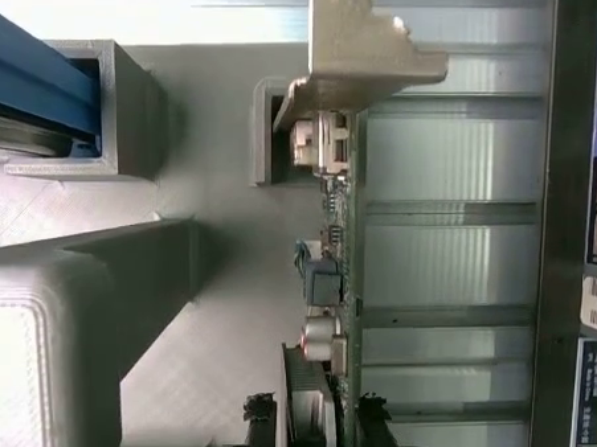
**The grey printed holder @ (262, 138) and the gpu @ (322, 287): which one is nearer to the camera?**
the gpu

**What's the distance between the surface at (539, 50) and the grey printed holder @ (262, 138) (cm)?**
about 11.4 cm

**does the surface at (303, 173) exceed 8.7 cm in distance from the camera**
yes

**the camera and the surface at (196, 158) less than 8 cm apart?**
no

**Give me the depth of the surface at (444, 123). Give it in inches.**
about 7.8 in

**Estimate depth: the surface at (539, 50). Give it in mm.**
about 197 mm

